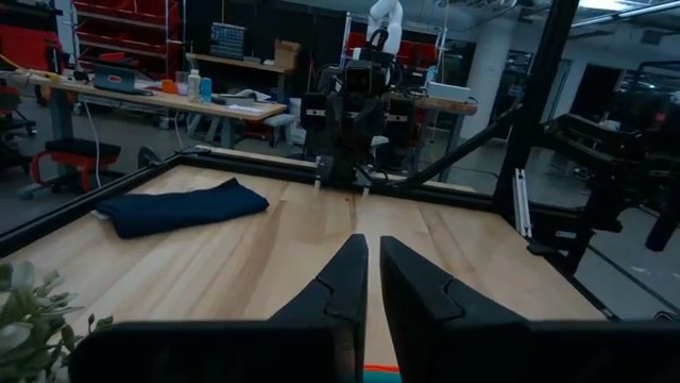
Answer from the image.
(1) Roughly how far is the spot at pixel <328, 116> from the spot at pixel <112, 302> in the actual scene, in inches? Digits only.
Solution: 16
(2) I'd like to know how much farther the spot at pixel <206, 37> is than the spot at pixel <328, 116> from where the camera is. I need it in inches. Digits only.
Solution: 131
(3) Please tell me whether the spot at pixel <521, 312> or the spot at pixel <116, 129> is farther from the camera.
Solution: spot at pixel <116, 129>
